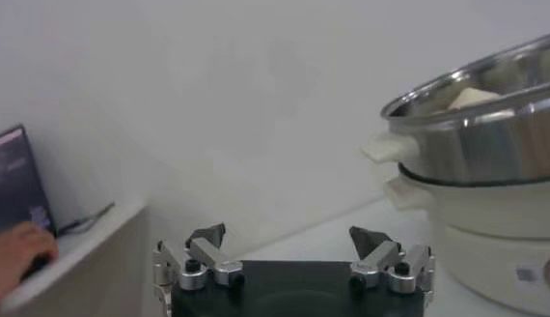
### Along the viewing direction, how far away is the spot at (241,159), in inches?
About 26.8 in from the camera.

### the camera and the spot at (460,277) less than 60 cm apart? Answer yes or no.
Yes.

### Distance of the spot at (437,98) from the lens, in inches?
Looks like 17.2 in.

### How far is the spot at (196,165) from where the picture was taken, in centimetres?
Somewhere near 69.0 cm.

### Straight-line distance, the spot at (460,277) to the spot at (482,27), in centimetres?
My estimate is 49.9 cm.

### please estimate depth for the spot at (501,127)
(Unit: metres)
The camera is 0.245 m from the spot at (501,127).

